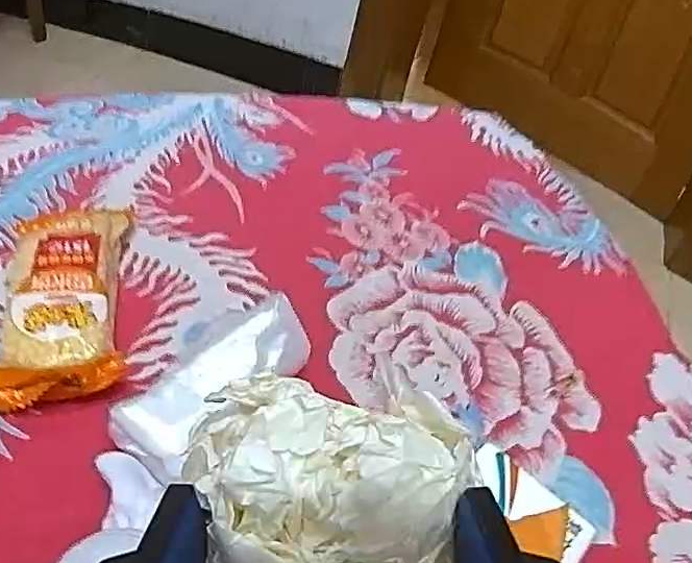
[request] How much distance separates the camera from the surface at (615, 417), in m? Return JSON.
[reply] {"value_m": 0.254}
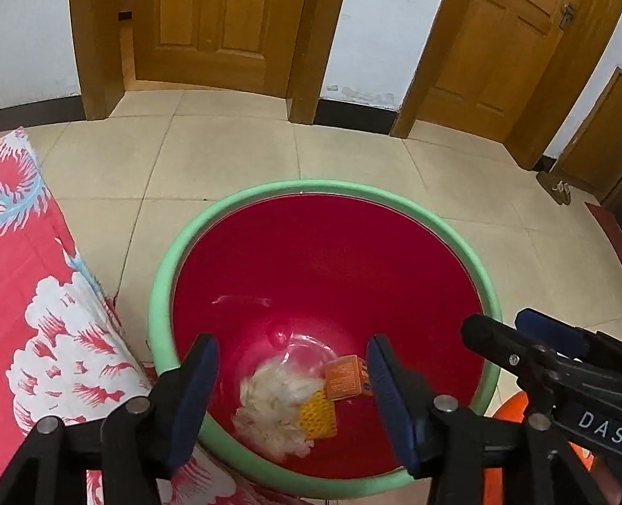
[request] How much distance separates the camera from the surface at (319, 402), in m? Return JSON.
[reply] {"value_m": 0.373}
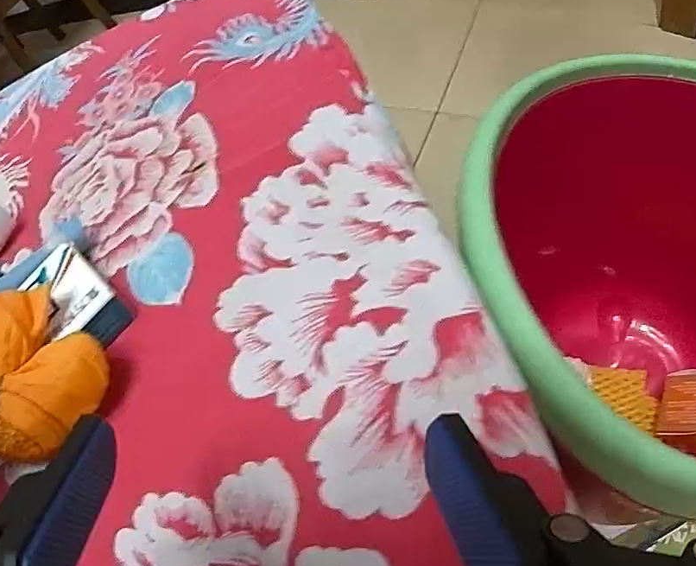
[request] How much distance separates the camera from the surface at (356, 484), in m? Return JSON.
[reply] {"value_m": 0.155}
